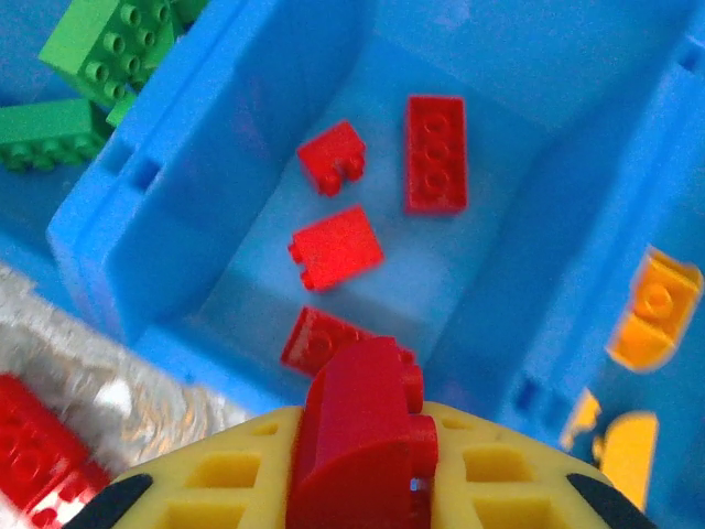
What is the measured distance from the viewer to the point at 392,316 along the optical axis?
244mm

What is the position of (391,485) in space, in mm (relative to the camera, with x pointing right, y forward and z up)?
(6, 64, -33)

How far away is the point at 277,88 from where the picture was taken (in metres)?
0.186

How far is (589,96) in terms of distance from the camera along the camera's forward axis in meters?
0.210

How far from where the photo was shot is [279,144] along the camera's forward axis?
223mm

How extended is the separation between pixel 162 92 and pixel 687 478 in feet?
1.030

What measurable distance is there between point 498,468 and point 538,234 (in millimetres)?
139

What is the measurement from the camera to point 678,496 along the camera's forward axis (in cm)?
23.1

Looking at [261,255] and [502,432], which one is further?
[261,255]

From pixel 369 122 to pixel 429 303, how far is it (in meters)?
0.113

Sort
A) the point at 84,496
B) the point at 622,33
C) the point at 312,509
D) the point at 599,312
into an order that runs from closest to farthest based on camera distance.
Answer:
the point at 312,509 → the point at 599,312 → the point at 622,33 → the point at 84,496

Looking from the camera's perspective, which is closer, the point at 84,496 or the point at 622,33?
the point at 622,33

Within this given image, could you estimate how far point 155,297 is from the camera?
0.181 meters

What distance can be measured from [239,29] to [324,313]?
13.3cm

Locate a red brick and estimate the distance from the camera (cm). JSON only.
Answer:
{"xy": [364, 413], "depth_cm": 6.8}

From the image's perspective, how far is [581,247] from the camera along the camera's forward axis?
0.142 m

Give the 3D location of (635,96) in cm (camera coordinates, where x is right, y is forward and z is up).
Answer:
(11.0, 16.7, 6.6)

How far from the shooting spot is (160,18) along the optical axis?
0.721ft

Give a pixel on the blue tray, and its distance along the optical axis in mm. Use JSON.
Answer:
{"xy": [144, 211], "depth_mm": 142}
